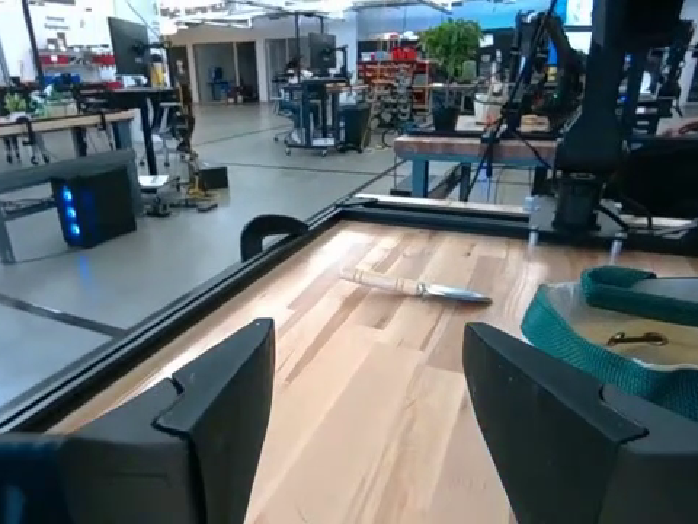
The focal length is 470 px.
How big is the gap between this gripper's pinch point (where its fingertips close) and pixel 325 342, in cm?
35.5

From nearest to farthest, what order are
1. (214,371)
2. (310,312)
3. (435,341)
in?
(214,371) → (435,341) → (310,312)

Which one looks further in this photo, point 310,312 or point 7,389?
point 7,389

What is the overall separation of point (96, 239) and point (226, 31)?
111.28 inches

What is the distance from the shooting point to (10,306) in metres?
2.507

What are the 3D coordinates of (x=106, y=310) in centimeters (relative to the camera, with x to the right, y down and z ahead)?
(-129.9, 26.1, 245.6)

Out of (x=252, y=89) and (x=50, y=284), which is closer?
(x=50, y=284)

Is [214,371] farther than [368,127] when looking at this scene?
No

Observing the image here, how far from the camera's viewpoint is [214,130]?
5.162 meters

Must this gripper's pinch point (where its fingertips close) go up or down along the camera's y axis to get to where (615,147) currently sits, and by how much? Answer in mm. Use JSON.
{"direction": "up", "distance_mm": 171}

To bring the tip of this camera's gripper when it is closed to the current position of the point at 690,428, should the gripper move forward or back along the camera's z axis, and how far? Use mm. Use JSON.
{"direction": "back", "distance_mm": 47}

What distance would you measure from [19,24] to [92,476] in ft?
16.801

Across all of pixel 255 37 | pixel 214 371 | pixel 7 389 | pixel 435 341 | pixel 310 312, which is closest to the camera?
pixel 214 371

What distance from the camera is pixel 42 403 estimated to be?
0.351 meters

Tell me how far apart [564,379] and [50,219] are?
458.8cm

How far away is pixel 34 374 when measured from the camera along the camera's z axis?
1.936m

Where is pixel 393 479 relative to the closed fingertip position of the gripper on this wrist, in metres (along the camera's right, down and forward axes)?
(0.023, 0.121, 0.195)

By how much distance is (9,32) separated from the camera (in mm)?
3827

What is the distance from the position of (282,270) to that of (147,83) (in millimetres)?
3820

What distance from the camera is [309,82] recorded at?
4.919 m

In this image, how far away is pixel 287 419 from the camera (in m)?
0.357

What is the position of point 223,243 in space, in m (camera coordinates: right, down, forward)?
(-0.912, -0.131, 3.368)

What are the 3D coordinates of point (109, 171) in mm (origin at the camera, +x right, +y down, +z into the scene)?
(-1794, -681, 3439)

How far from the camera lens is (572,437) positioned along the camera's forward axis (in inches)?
2.71

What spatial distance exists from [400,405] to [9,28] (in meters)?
4.959

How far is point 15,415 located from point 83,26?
4.841 m

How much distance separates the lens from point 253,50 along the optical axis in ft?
16.867
